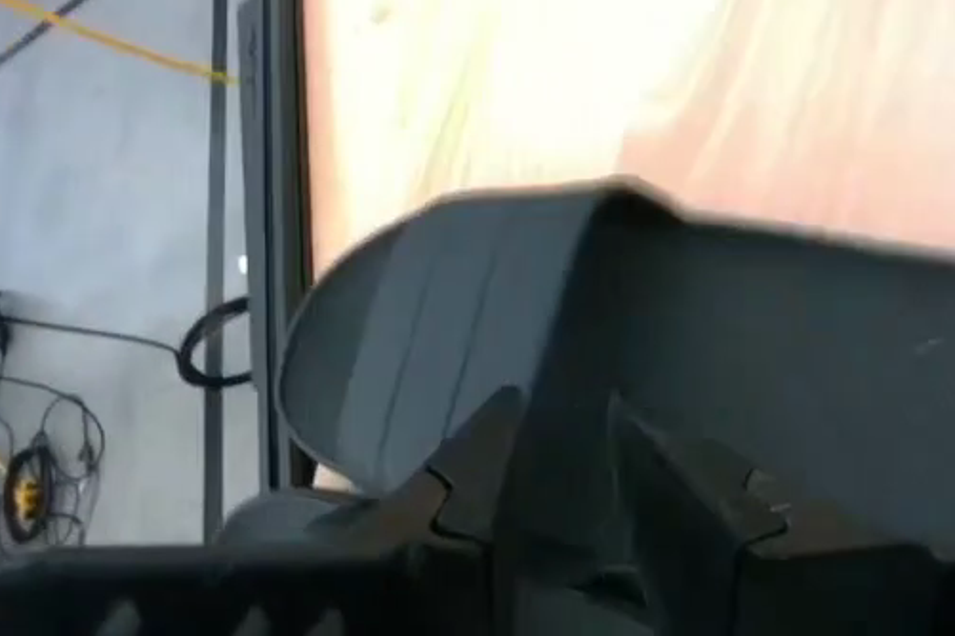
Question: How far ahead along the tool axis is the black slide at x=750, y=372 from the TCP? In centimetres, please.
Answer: 3.0 centimetres.

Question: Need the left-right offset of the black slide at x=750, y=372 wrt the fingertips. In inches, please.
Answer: Right: 1.8 inches.

